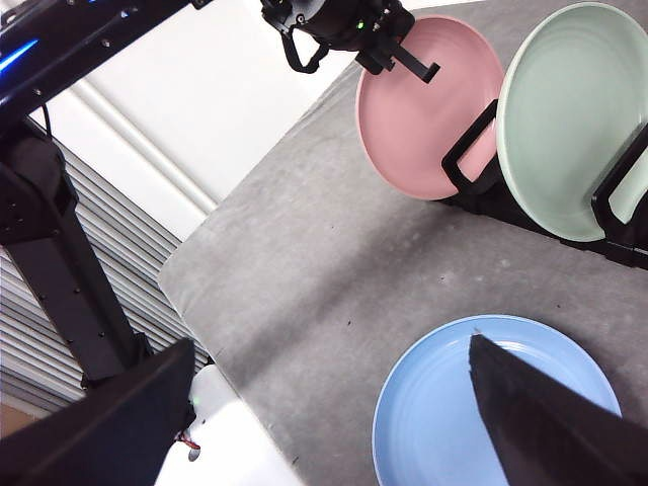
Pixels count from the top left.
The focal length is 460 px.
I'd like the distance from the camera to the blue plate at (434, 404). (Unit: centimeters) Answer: Looks like 42.1 cm.
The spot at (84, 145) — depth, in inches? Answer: The camera is 54.5 in from the spot at (84, 145).
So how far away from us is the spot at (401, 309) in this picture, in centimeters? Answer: Close to 51.8 cm.
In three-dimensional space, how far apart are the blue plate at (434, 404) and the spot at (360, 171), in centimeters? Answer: I get 40.9 cm.
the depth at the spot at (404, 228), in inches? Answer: About 23.5 in from the camera.
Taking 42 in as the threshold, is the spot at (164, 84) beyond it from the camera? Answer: yes
